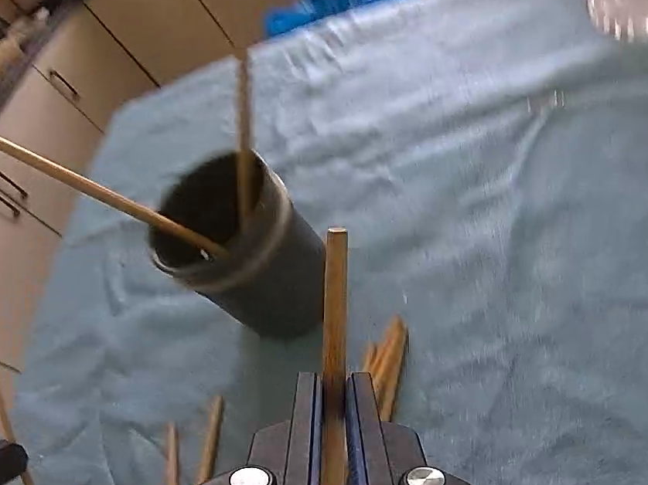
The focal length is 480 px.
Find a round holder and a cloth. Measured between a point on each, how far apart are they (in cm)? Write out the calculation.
Round holder: at (267, 277), depth ≈ 25.2 cm
Cloth: at (559, 201), depth ≈ 27.5 cm
Gap across the image ≈ 18.6 cm
Depth gap = 27.5 − 25.2 = 2.3 cm
Total distance = √(gap across the image² + depth gap²) = √(18.6² + 2.3²) = 18.7 cm
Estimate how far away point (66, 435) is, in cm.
35.0
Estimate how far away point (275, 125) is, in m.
0.430
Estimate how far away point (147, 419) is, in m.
0.324
